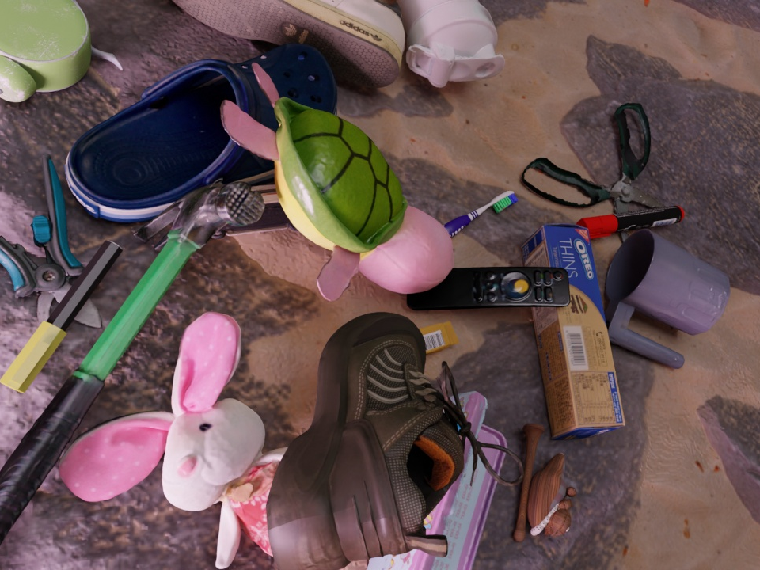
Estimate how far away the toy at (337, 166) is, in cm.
58.9
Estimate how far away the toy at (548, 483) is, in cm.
64.9
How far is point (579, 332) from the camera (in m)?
0.69
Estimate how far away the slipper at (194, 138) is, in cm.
61.5
